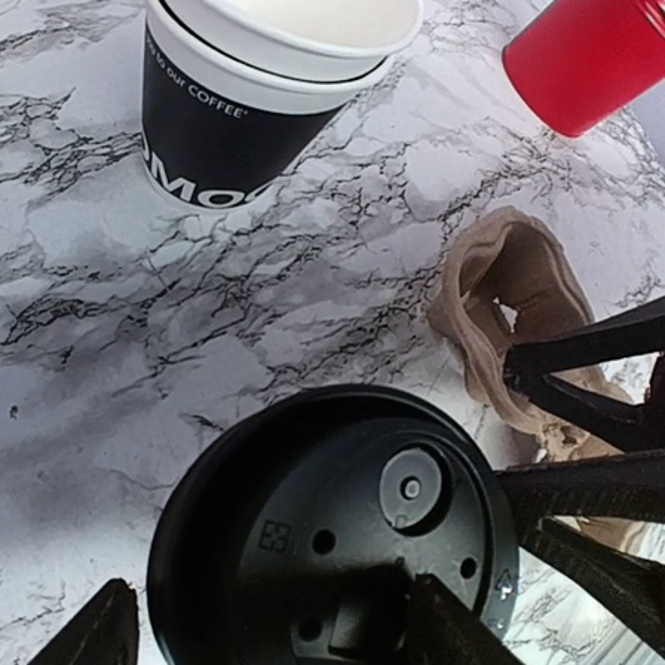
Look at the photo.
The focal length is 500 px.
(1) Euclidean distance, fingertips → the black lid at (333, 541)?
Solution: 0.020m.
